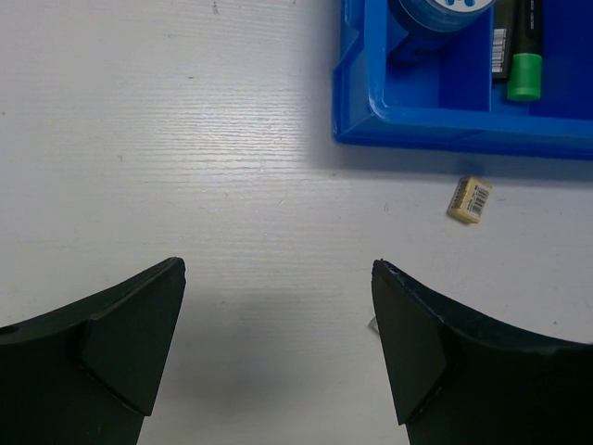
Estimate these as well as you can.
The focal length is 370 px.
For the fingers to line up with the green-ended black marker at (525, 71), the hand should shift 7.3 inches right.
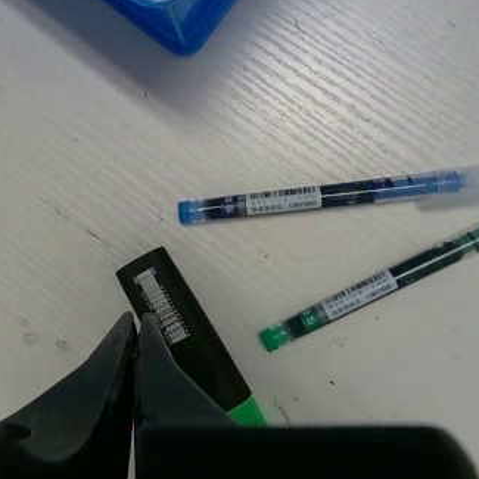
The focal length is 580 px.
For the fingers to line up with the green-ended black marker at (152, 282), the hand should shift 0.1 inches right.
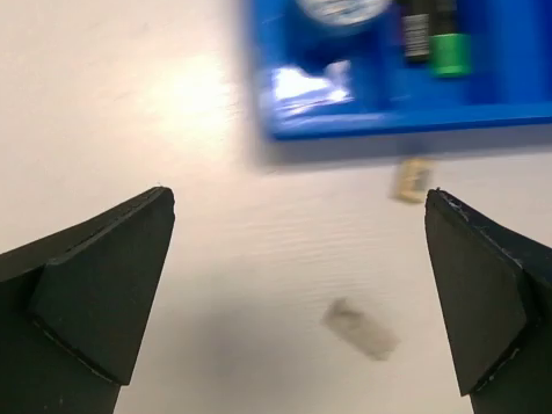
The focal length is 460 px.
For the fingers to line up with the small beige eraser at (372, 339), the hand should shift 2.0 inches right.
